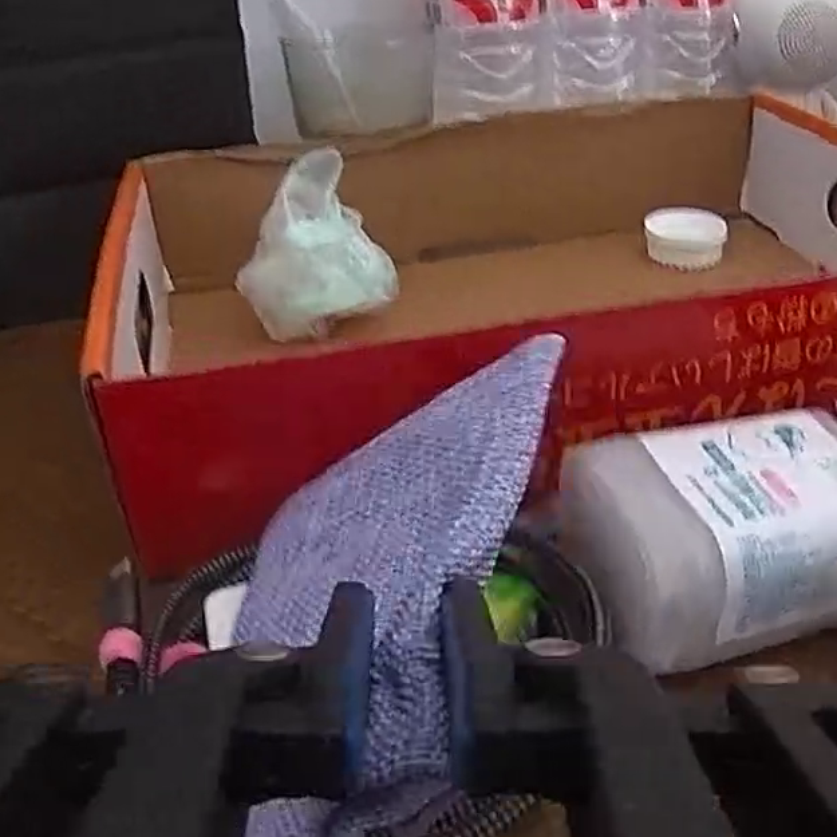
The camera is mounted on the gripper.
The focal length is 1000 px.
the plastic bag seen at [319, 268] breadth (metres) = 0.058
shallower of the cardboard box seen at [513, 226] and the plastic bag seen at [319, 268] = plastic bag
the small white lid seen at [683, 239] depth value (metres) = 0.468
